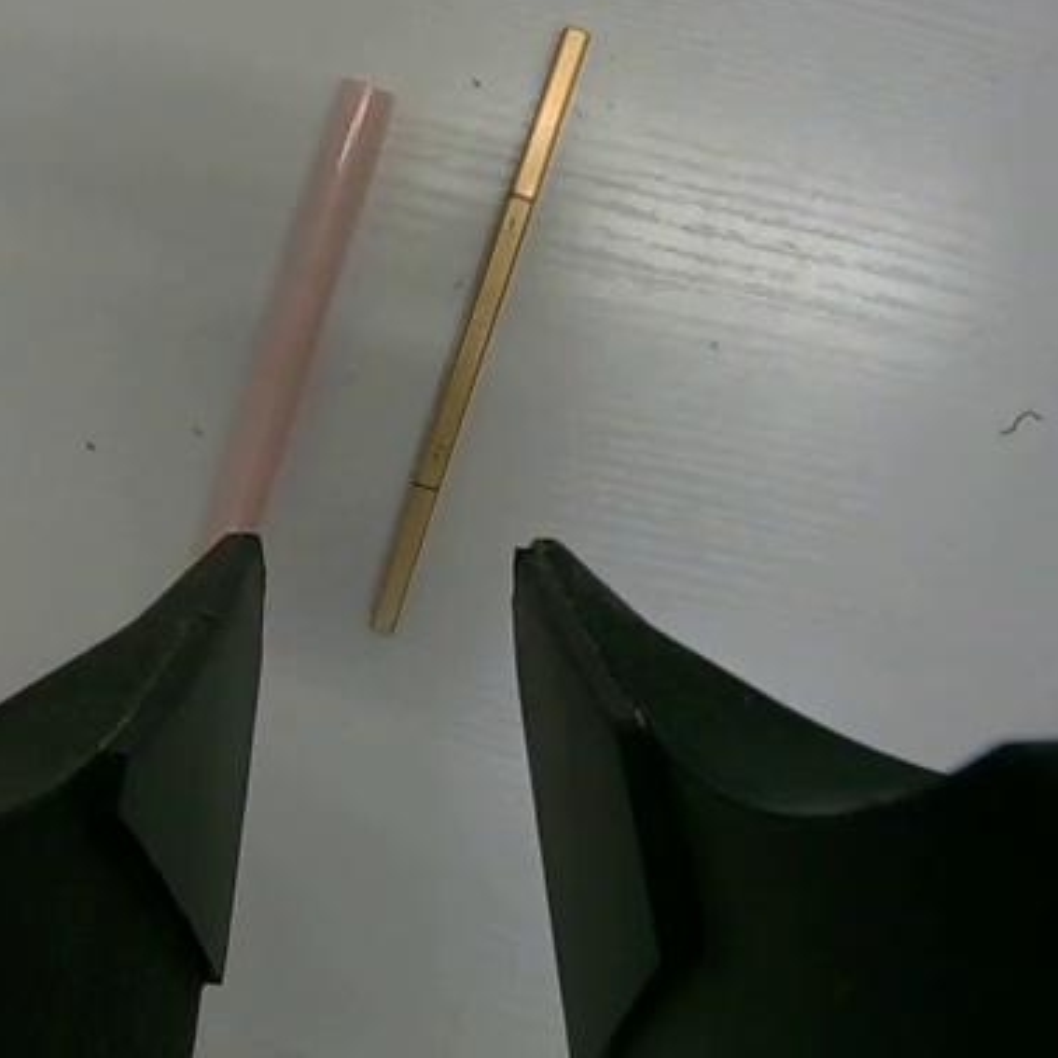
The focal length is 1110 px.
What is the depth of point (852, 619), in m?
0.271
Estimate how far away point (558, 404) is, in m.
0.270
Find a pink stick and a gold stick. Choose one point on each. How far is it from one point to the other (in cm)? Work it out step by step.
Pink stick: at (334, 197), depth ≈ 26.6 cm
Gold stick: at (569, 57), depth ≈ 25.3 cm
Difference in the image plane ≈ 6.2 cm
Depth difference = 26.6 - 25.3 = 1.3 cm
Straight-line distance = √(difference in the image plane² + depth difference²) = √(6.2² + 1.3²) = 6.3 cm
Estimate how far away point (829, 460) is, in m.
0.266
